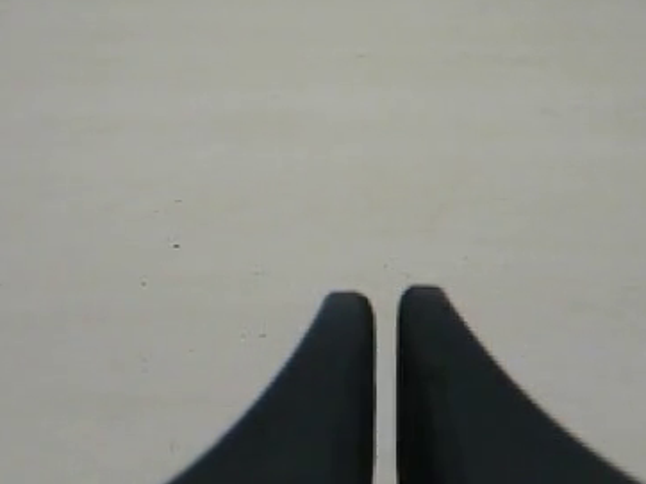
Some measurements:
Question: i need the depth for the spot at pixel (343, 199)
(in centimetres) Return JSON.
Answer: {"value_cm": 44.4}

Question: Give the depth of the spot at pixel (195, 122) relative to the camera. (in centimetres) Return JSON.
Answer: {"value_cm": 49.9}

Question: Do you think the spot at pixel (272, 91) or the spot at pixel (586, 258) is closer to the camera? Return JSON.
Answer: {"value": "spot at pixel (586, 258)"}

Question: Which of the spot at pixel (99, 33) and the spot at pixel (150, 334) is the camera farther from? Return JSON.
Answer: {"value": "spot at pixel (99, 33)"}

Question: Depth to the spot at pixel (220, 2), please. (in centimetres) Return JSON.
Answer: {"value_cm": 62.2}

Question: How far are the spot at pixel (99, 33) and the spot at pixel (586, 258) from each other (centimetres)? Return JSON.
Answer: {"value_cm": 35.6}

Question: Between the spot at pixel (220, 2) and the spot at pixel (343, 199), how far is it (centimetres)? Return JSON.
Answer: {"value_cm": 24.8}

